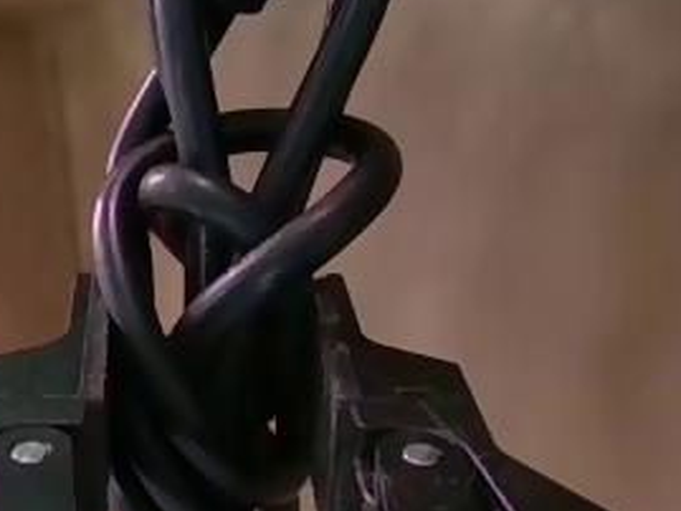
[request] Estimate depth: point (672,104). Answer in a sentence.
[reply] The distance from the camera to point (672,104) is 19.4 cm.
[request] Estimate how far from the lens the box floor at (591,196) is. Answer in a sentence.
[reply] As far as I can tell, the box floor at (591,196) is 20.2 cm from the camera.
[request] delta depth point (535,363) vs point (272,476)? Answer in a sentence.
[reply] The extra depth of point (535,363) over point (272,476) is 5.7 cm.
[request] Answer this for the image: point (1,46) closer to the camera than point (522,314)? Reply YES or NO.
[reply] NO
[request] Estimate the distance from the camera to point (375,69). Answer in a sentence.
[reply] Measured from the camera, point (375,69) is 22.5 cm away.
